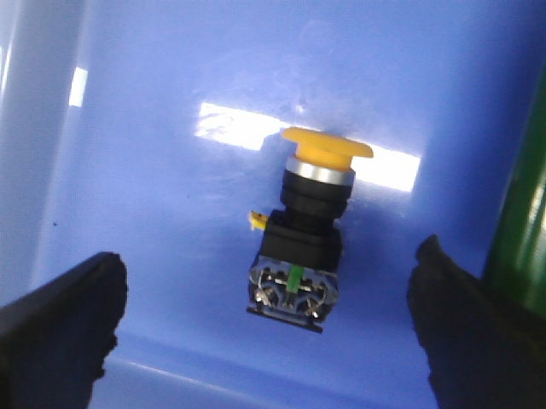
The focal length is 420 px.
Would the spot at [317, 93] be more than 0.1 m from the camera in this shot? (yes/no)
Yes
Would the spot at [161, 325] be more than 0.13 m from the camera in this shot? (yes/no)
Yes
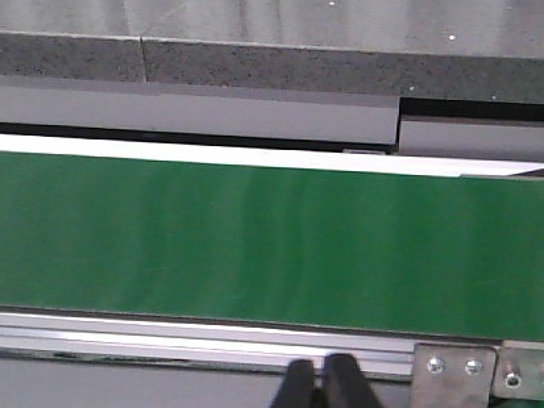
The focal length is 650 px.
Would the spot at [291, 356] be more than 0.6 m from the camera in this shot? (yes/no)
No
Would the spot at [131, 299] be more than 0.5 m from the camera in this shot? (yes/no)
No
